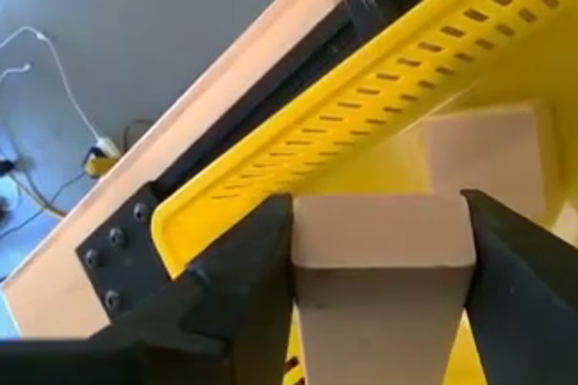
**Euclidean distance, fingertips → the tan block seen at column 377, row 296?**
approx. 16 mm

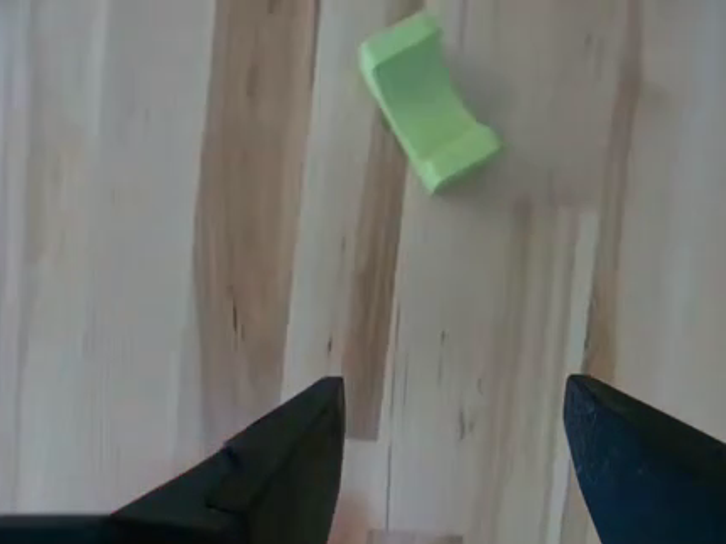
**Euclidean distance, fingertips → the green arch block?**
approx. 149 mm

